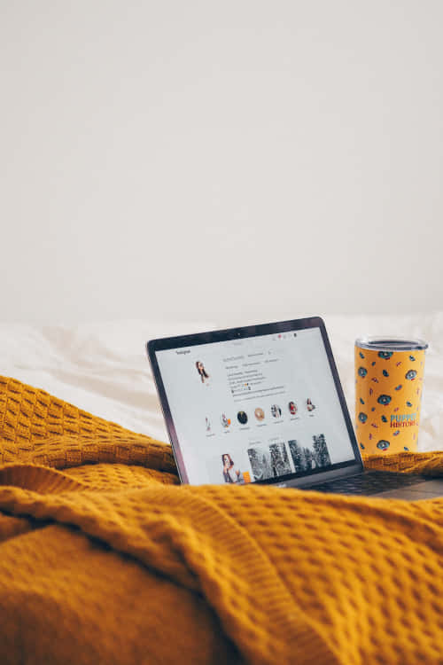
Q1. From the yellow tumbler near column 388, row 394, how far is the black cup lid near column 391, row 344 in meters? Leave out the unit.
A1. 0.09

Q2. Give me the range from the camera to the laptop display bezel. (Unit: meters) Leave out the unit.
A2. 1.27

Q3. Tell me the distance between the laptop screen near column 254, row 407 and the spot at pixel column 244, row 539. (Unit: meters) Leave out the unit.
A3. 0.37

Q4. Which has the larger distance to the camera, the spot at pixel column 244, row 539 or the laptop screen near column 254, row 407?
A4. laptop screen near column 254, row 407

